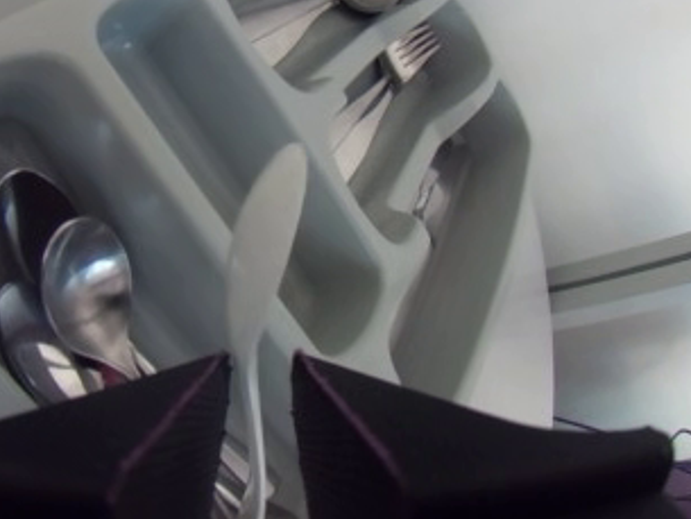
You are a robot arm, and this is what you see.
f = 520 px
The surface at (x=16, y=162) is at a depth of 0.117 m.
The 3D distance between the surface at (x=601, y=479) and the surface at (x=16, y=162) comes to 0.143 m.
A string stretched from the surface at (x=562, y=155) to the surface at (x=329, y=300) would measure 0.608 m.
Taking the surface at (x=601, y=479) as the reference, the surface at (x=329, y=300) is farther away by 0.131 m.
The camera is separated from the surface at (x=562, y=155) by 0.671 m.
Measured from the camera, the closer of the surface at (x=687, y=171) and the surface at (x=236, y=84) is the surface at (x=236, y=84).
